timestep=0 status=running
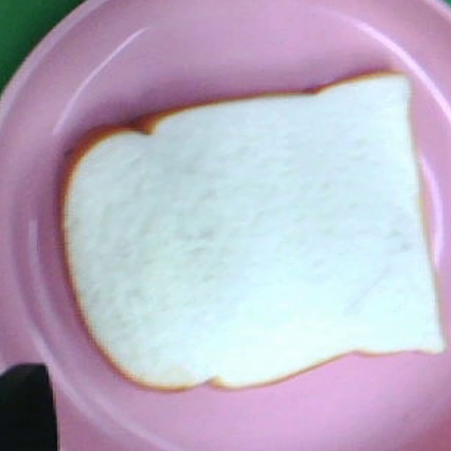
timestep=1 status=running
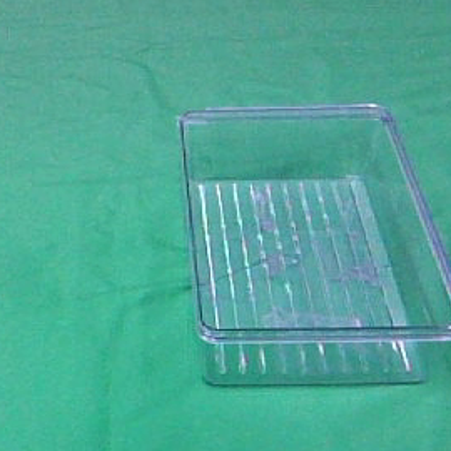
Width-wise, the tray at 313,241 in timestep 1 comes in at 14.0 centimeters.
